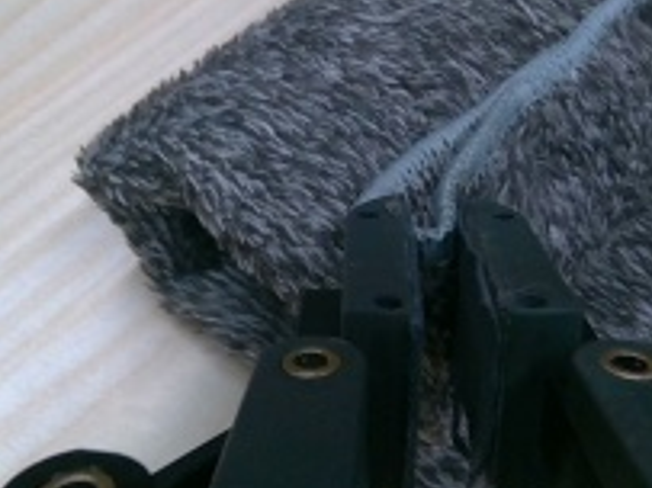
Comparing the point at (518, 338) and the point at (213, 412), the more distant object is the point at (213, 412).
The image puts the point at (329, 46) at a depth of 155 millimetres.
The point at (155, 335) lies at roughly 160 millimetres from the camera.
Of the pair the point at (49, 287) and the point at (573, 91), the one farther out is the point at (49, 287).
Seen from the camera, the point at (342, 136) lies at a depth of 144 millimetres.
